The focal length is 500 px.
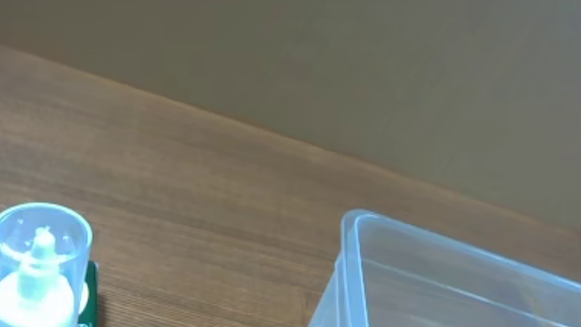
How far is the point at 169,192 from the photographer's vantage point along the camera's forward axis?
436mm

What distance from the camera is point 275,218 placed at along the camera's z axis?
0.460 m

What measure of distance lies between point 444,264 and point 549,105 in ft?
1.217

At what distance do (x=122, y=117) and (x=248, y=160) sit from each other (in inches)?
5.58

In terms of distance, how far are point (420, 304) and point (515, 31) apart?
36.5 centimetres

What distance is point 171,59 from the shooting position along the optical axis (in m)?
0.583

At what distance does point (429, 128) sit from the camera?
0.626m

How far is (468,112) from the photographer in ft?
2.021

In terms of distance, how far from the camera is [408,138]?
0.633m

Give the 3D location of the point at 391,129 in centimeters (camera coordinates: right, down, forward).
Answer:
(12.4, -4.1, 62.7)

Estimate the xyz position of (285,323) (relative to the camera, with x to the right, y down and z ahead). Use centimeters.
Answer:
(-0.4, 11.2, 34.6)

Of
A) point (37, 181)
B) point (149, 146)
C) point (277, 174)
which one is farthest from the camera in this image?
point (277, 174)

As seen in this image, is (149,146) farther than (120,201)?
Yes

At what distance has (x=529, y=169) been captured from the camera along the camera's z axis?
0.654 m

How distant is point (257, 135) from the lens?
605 millimetres

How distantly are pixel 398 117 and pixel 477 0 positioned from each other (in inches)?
6.01

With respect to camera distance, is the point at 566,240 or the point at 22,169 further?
the point at 566,240

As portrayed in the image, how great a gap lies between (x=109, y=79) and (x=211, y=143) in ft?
0.531

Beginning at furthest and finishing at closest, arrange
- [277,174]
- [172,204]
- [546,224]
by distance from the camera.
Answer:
[546,224], [277,174], [172,204]

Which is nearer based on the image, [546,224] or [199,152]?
[199,152]

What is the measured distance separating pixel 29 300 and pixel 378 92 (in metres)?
0.508

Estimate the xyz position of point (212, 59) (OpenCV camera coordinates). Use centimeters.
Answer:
(-9.1, -12.1, 58.3)

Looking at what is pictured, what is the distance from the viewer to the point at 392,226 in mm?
322
